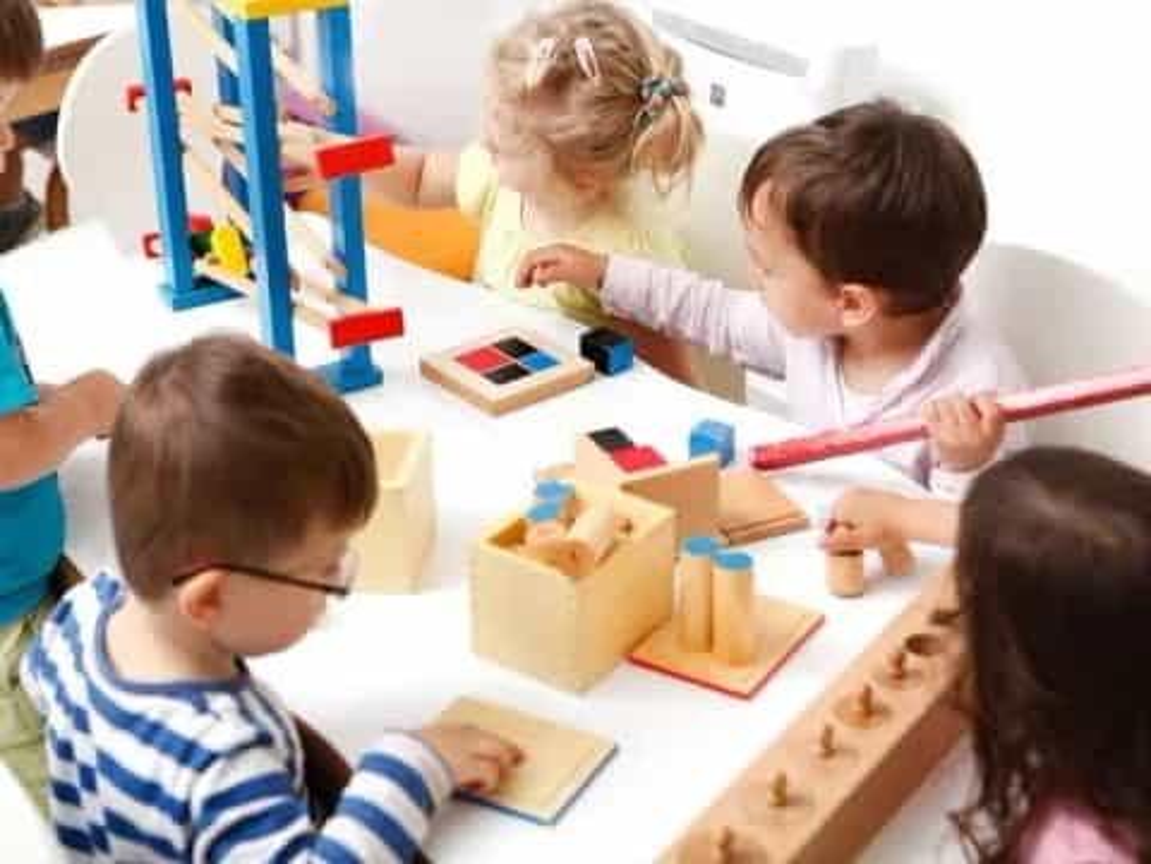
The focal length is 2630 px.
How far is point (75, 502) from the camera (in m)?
2.146
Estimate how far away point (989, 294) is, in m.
2.437
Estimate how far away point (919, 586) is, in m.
2.011
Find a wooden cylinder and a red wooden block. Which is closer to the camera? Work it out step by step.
Wooden cylinder: at (734, 608), depth ≈ 188.8 cm
Red wooden block: at (353, 157), depth ≈ 219.4 cm
Comparison: 188.8 < 219.4
Closer: wooden cylinder
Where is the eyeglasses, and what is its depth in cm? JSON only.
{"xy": [286, 579], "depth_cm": 174.4}
